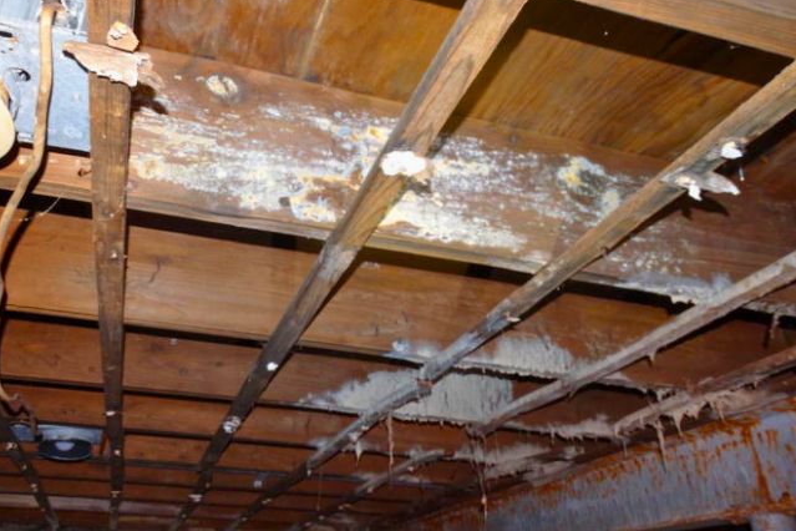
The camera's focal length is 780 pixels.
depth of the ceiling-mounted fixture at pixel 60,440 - 2.234 m
